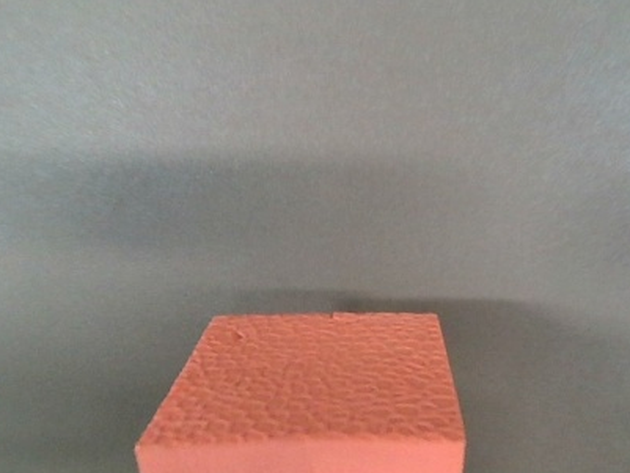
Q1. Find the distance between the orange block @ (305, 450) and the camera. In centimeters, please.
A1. Maybe 11.0 centimeters.

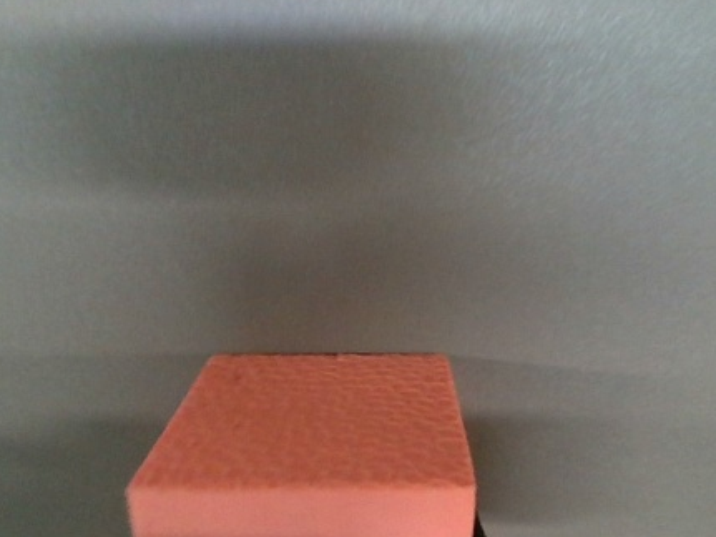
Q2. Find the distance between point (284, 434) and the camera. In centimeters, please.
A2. Maybe 12.5 centimeters.

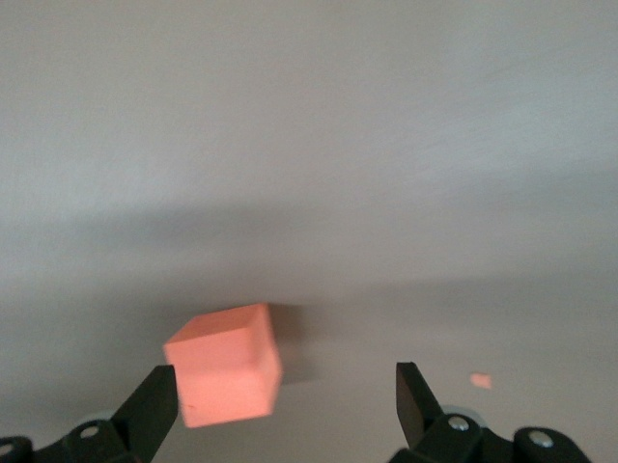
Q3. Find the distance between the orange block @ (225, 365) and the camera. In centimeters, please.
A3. Maybe 22.3 centimeters.

